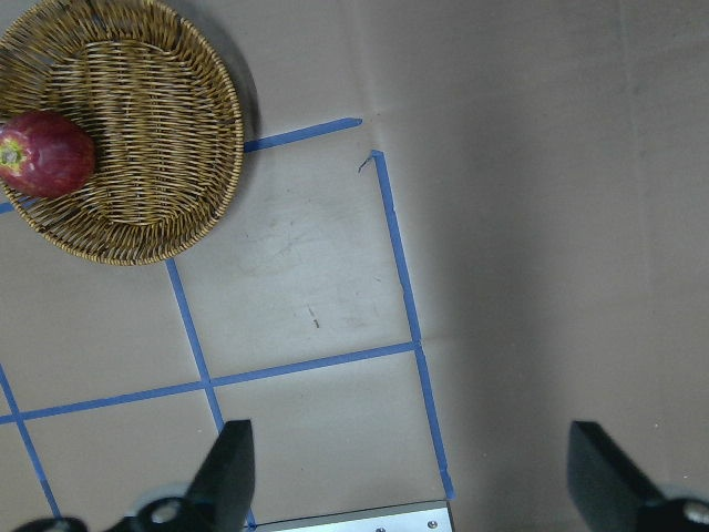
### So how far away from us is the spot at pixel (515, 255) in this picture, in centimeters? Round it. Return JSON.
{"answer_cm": 52}

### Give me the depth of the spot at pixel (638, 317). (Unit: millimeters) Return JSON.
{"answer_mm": 527}

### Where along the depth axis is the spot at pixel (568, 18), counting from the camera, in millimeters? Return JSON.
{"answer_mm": 462}

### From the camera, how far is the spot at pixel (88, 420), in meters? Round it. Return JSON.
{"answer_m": 0.60}

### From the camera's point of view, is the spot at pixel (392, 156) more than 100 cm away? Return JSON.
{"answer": false}

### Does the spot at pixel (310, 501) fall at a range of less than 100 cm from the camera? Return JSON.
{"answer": true}

